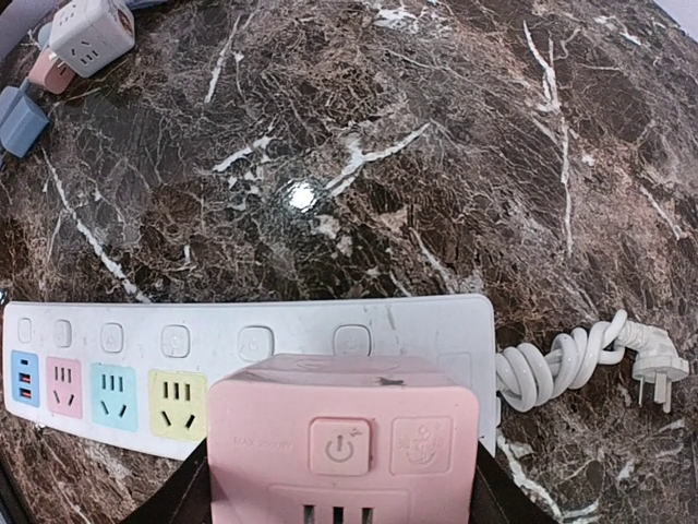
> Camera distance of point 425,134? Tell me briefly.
Looks like 19.9 cm.
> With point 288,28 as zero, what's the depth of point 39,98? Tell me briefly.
Roughly 3.5 cm farther from the camera.
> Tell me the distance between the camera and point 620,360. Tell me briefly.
About 15.0 cm from the camera.
